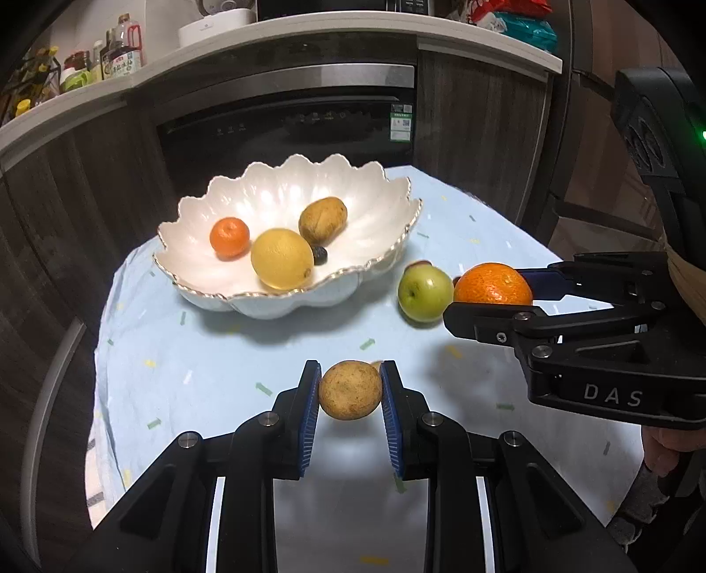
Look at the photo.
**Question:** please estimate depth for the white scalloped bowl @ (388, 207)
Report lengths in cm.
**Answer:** 30.4 cm

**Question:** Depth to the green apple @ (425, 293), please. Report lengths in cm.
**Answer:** 20.8 cm

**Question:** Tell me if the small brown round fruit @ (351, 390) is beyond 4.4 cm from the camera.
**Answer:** yes

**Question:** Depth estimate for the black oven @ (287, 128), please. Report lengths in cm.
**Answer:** 47.4 cm

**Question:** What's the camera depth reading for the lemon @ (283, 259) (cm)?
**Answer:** 22.0 cm

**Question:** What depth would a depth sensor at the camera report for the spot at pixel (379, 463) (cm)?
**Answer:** 15.0 cm

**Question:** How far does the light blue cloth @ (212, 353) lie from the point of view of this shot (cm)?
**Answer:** 21.0 cm

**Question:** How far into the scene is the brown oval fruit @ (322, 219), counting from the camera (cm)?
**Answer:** 28.7 cm

